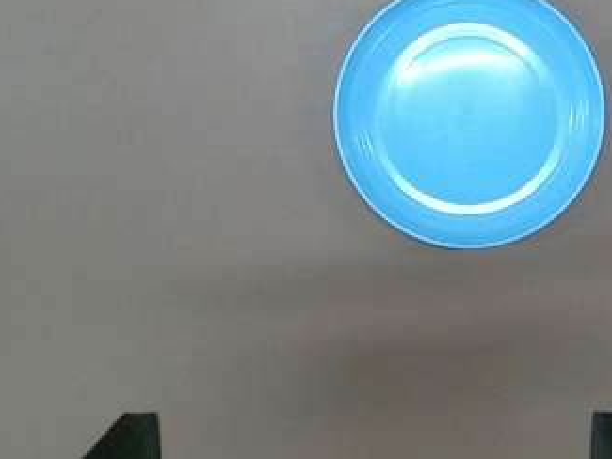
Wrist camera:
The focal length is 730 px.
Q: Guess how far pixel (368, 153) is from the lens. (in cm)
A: around 54.4 cm
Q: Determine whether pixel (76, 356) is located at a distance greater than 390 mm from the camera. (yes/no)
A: yes
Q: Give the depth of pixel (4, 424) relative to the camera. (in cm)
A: around 64.4 cm
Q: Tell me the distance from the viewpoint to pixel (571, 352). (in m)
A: around 0.556 m
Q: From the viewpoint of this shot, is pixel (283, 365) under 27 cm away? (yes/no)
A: no
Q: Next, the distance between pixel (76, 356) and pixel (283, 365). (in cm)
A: around 16.5 cm
